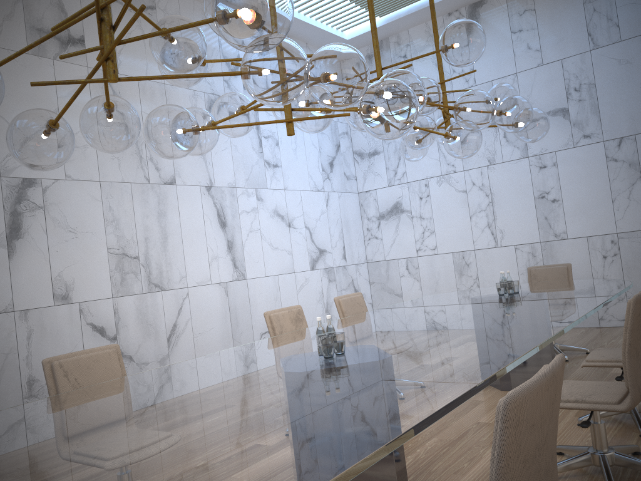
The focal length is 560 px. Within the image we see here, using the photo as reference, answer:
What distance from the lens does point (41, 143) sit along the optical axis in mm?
2418

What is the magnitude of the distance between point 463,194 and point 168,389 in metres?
6.91

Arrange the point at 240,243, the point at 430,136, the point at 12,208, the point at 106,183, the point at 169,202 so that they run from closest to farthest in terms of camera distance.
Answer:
the point at 430,136 → the point at 12,208 → the point at 106,183 → the point at 169,202 → the point at 240,243

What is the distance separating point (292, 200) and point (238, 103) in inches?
198

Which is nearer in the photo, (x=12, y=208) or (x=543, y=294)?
(x=543, y=294)

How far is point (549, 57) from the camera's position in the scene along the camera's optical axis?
7.85m

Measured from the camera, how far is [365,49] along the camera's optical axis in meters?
9.69

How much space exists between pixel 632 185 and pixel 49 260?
706cm

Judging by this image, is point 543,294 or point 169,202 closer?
point 543,294

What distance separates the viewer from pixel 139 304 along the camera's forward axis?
6128mm

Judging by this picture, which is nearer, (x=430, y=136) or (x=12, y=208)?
(x=430, y=136)

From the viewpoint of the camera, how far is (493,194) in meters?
8.42

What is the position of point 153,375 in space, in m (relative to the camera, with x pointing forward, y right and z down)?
(3.10, -0.93, 0.75)

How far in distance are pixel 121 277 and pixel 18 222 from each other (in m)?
1.18

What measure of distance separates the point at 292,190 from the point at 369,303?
2596 mm

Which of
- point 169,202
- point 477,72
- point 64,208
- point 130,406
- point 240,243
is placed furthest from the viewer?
point 477,72

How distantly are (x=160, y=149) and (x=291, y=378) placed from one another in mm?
1304

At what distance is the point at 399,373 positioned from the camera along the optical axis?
2.36m

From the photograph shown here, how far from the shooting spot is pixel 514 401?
1.26 metres

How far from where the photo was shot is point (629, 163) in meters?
7.31

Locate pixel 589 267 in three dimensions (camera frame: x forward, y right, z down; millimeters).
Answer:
(7657, 3709, 367)

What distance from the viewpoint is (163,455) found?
1640 mm

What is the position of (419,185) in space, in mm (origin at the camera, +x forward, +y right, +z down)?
(9169, 1639, -915)
